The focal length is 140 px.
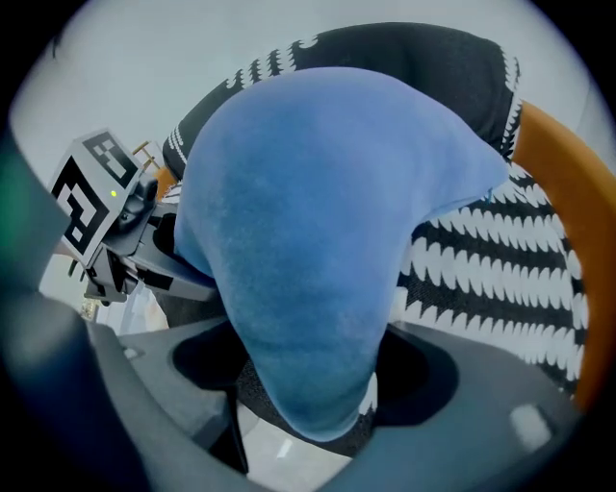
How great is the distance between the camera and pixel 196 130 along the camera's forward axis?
39.8 cm

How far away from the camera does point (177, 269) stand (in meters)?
0.08

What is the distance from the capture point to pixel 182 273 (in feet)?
0.28

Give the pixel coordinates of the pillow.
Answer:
(308,212)

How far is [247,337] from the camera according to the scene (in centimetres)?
6.0
